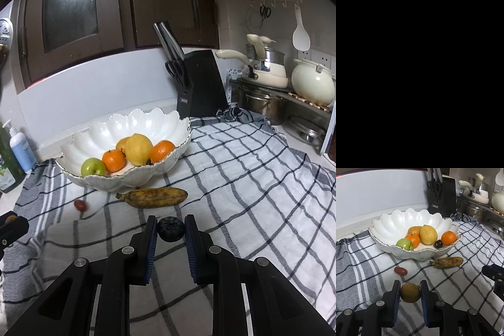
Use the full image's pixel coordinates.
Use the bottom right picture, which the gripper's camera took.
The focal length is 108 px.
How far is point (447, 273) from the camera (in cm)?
26.8
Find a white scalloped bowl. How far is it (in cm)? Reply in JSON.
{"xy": [394, 224], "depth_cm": 40.5}
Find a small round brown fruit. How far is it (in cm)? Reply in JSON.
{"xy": [410, 293], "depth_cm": 10.2}
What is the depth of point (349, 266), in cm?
26.1
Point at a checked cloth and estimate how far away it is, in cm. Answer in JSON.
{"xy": [473, 245], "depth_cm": 37.1}
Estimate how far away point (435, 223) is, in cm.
41.2
